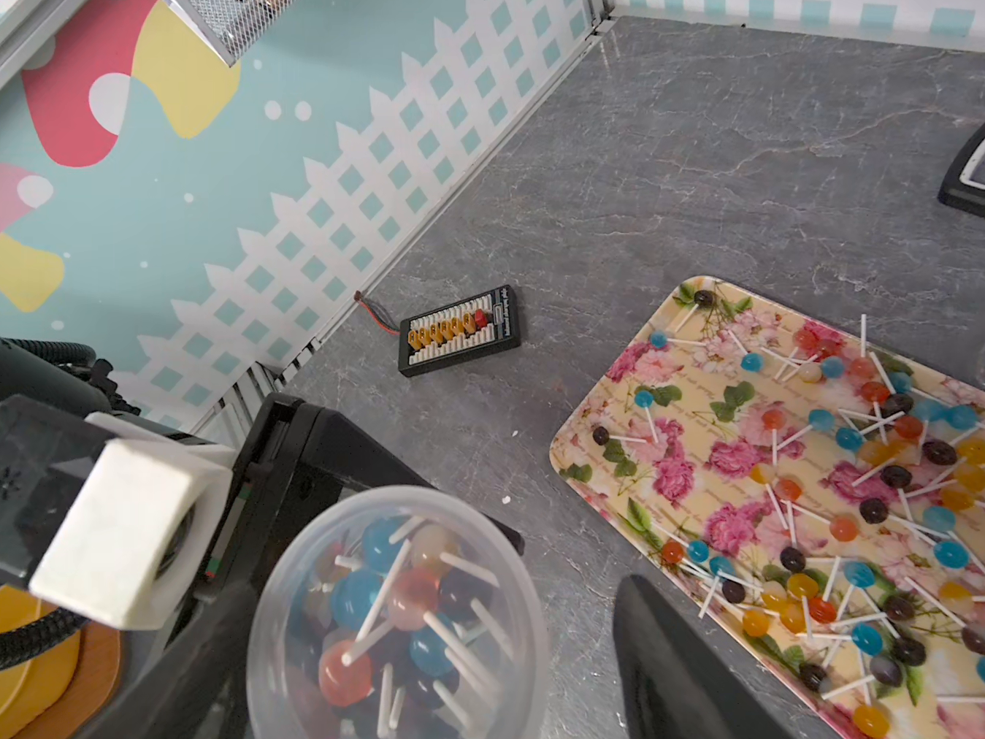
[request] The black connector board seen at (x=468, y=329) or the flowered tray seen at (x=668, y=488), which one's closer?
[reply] the flowered tray
